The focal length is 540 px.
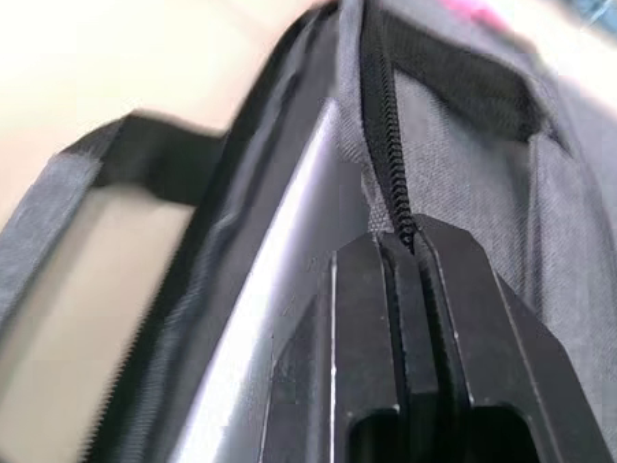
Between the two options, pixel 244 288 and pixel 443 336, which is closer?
pixel 443 336

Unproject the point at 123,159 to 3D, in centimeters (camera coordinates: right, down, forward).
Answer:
(-5.5, -2.2, 16.3)

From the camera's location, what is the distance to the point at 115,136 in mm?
164

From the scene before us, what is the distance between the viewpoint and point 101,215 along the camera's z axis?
0.156 meters

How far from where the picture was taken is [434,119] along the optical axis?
13.3 cm

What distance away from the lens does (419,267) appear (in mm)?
75

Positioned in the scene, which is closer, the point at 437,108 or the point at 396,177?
the point at 396,177

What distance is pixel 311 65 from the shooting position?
6.46 inches

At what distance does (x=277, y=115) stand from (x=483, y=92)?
60mm

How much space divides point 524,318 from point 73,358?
0.115 metres

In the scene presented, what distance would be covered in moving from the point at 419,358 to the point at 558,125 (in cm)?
11.2

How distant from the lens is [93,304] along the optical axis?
147mm

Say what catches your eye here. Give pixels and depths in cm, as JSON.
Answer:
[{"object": "zipper", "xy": [383, 139], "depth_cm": 11.0}]

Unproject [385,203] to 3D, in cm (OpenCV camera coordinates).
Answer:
(1.5, -0.5, 10.3)

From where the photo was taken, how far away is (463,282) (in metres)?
0.069

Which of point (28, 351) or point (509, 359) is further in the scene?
point (28, 351)

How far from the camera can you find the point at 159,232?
0.528 feet
